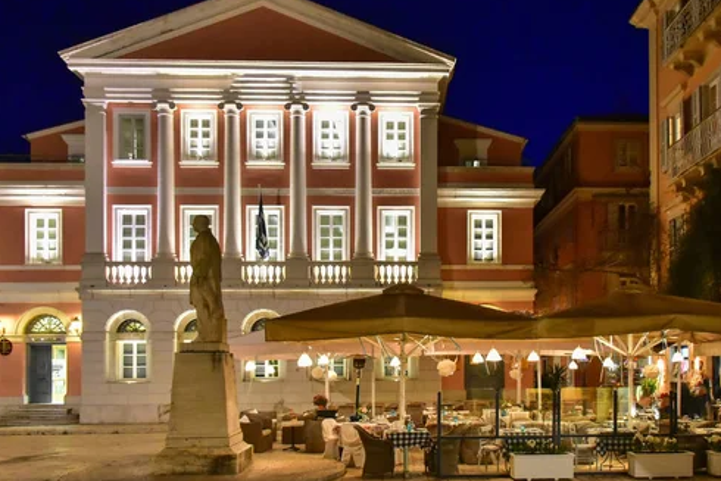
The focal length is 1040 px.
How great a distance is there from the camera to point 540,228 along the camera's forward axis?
51.0m

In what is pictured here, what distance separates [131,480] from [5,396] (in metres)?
19.9

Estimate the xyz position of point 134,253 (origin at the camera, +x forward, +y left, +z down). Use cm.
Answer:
(3397, 733, 43)

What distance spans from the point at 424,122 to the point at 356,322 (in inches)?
735

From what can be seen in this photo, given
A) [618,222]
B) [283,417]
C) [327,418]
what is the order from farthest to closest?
[618,222] > [283,417] > [327,418]

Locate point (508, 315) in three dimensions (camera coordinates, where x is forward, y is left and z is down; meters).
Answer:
(16.63, -2.38, 1.21)

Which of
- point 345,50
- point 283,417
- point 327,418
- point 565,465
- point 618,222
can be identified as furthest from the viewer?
point 618,222

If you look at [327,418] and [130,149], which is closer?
[327,418]

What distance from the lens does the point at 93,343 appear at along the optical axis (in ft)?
109

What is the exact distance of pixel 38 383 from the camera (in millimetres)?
35054

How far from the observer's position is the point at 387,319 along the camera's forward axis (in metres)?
16.1

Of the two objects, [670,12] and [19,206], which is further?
[19,206]

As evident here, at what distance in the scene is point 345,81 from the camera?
33916mm

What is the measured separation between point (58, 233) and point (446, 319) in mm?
22296

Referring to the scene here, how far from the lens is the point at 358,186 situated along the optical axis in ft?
112

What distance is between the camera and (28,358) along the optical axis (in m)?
34.9

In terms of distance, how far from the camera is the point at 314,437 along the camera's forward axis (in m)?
21.4

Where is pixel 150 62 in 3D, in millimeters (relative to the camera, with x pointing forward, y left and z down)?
(33371, 6694, -5688)

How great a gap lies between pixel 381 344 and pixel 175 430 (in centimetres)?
471

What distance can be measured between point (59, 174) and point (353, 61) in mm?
10610

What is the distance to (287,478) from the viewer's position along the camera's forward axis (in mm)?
16381

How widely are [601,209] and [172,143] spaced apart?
18.0m

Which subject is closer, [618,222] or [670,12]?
[670,12]
